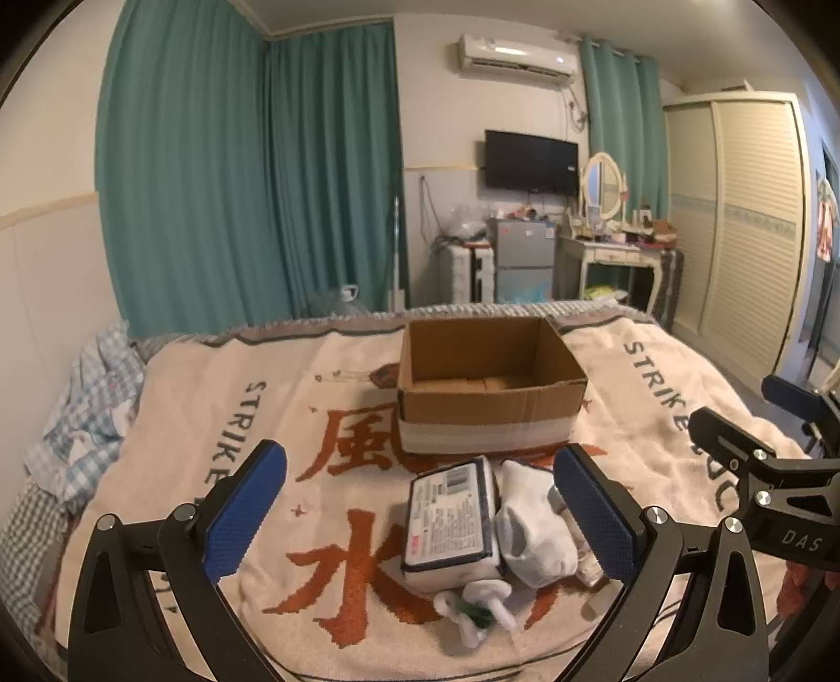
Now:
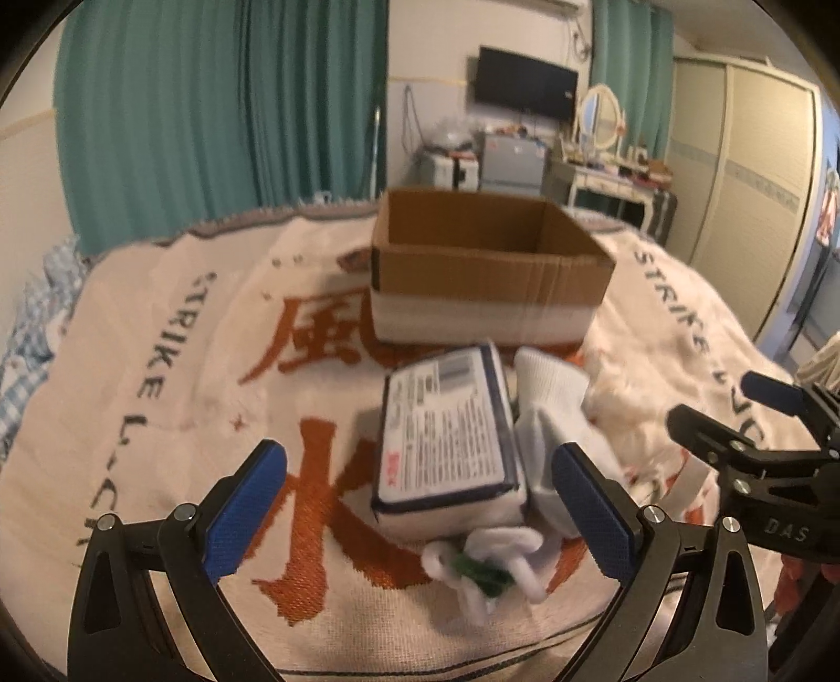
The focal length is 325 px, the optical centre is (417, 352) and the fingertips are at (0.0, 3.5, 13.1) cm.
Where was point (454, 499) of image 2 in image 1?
[453, 562]
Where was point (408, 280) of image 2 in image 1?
[425, 413]
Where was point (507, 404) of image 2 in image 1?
[491, 501]
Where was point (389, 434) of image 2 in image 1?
[413, 522]
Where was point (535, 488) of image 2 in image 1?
[506, 555]
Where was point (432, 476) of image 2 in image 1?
[439, 549]
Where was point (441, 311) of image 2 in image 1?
[451, 432]
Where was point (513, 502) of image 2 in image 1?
[490, 564]
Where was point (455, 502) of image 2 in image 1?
[454, 564]
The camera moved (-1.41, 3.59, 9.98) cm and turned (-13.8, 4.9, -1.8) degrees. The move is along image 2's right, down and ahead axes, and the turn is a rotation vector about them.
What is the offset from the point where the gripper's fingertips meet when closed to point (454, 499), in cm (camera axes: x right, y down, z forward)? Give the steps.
Same point in image 1: (453, 562)
Lens distortion: too large to triangulate
Depth by eye ≈ 14.3 cm
Right of the camera ≈ 1.8 cm
Down from the camera ≈ 7.0 cm
Offset = (right, down, depth) - fingertips = (1.8, 7.0, 14.3) - (0.0, 3.5, 13.1) = (1.8, 3.5, 1.2) cm
Would closing now pinch that exact spot? no
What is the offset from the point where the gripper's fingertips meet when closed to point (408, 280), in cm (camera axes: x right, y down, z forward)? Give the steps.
Same point in image 1: (425, 413)
Lens distortion: small
With the camera's turn undone = (425, 413) rotated by (13.8, -4.9, 1.8) degrees = (396, 334)
Shift in y = 334 - 280 = 54 px
Pixels from centre = 334 - 352 = -18 px
Depth = (focal length · move down - pixels from centre · move ahead) / shift = (325 · 3.59 - (-18) · 9.98) / 54 = (1166.75 - (-179.64)) / 54 = 1346.39 / 54 = 24.9 cm
Right of the camera = (x - centre x) · depth / focal length = (408 - 417) · 24.9 / 325 = -0.7 cm
Down from the camera = (y - centre y) · depth / focal length = (280 - 352) · 24.9 / 325 = -5.5 cm
Offset = (right, down, depth) - fingertips = (-0.7, -5.5, 24.9) - (0.0, 3.5, 13.1) = (-0.7, -9.0, 11.8) cm
Would closing now pinch that exact spot? no
